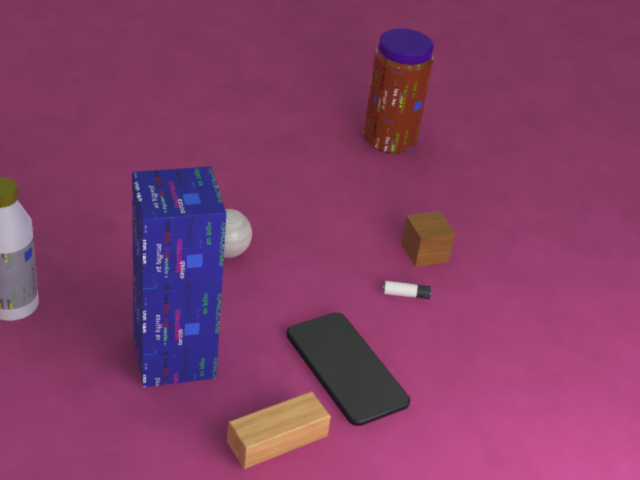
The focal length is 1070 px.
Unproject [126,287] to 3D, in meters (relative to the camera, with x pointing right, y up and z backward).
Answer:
(-0.204, -0.050, -1.125)

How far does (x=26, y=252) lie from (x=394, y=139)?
514mm

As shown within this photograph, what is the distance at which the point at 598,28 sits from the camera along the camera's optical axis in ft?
5.597

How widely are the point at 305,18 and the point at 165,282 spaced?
31.22 inches

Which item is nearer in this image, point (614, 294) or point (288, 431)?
point (288, 431)

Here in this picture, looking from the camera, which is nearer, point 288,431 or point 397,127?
point 288,431

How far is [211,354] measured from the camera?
1.014 m

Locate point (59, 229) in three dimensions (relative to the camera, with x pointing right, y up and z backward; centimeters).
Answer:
(-29.0, 1.2, -118.6)

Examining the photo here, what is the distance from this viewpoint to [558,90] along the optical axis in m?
1.540

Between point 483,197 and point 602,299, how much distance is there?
20.7 cm

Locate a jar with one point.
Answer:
(398, 90)

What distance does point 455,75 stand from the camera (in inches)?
60.72

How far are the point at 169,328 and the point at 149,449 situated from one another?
11.0 centimetres

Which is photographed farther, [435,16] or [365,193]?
[435,16]

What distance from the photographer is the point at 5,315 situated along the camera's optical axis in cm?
106.5

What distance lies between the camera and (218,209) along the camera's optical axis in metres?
0.910

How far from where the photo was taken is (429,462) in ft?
3.231

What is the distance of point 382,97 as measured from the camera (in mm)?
1319

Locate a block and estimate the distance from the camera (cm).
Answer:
(278, 429), 95.8 cm
